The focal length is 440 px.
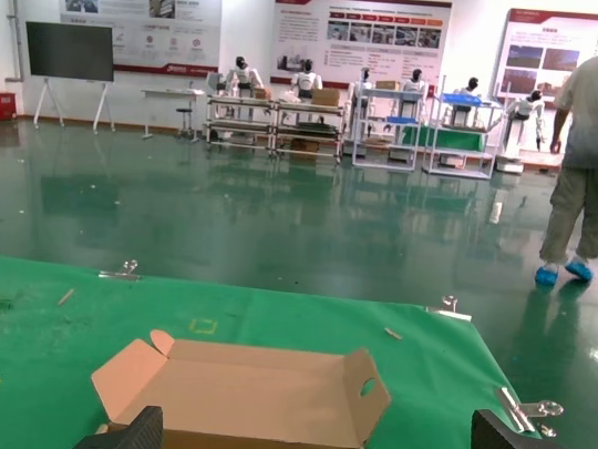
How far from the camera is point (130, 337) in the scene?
0.59 metres

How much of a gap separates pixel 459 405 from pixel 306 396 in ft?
0.61

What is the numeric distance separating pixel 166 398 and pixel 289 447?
15.9cm

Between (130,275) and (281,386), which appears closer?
(281,386)

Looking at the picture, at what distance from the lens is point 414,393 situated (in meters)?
0.53

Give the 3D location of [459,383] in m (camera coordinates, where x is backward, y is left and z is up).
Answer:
(-0.561, -0.208, -0.206)

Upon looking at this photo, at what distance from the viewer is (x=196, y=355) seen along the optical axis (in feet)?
1.83

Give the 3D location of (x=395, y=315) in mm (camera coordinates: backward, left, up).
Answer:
(-732, -163, -153)

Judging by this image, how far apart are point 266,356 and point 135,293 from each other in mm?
281

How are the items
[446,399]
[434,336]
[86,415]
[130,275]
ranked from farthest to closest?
[130,275] → [434,336] → [446,399] → [86,415]

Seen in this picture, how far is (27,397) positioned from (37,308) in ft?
0.69

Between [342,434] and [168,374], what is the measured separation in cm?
21.9

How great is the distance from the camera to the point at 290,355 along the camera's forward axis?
0.58 meters

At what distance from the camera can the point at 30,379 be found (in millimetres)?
489

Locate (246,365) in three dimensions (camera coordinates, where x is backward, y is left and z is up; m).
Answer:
(-0.545, 0.067, -0.178)

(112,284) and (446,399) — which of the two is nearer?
(446,399)

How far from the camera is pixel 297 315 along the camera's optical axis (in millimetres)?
699

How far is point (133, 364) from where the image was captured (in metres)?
0.48

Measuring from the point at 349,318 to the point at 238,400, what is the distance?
0.27 m

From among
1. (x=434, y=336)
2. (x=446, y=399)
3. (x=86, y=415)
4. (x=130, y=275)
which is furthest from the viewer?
(x=130, y=275)

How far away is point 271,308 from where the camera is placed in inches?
28.07

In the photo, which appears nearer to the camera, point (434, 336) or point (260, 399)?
point (260, 399)

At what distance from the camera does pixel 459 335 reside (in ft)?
2.24
